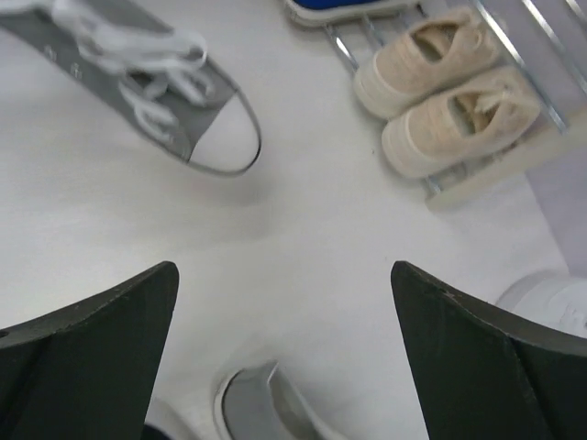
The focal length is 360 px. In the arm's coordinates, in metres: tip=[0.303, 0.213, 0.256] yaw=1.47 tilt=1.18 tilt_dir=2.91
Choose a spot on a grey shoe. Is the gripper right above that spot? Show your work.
Grey shoe: at (151, 71)
Spot straight below the gripper: (213, 306)
Gap right in the picture ≈ -0.071 m
Gap up in the picture ≈ 0.147 m
Picture right, in the arm's axes = (cos(yaw), sin(yaw)) = (cos(1.47), sin(1.47)) = (0.101, 0.995)
Picture up, in the arm's axes = (-sin(yaw), cos(yaw)) = (-0.995, 0.101)
Move = gap right × picture right + gap up × picture up = -0.071 × (0.101, 0.995) + 0.147 × (-0.995, 0.101) = (-0.153, -0.056) m
Target = tip + move = (0.303, 0.213) + (-0.153, -0.056) = (0.150, 0.157) m
Length of the move = √((-0.153)² + (-0.056)²) = 0.163 m
Lined up (within 0.02 m)? 0.163 ≥ 0.02, so no
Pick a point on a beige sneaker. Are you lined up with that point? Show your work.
Beige sneaker: at (449, 48)
Spot straight below the gripper: (213, 306)
Gap right in the picture ≈ 0.228 m
Gap up in the picture ≈ 0.281 m
Picture right, in the arm's axes = (cos(yaw), sin(yaw)) = (cos(1.47), sin(1.47)) = (0.101, 0.995)
Picture up, in the arm's axes = (-sin(yaw), cos(yaw)) = (-0.995, 0.101)
Move = gap right × picture right + gap up × picture up = 0.228 × (0.101, 0.995) + 0.281 × (-0.995, 0.101) = (-0.257, 0.255) m
Target = tip + move = (0.303, 0.213) + (-0.257, 0.255) = (0.046, 0.468) m
Length of the move = √((-0.257)² + 0.255²) = 0.362 m
Lined up (within 0.02 m)? 0.362 ≥ 0.02, so no
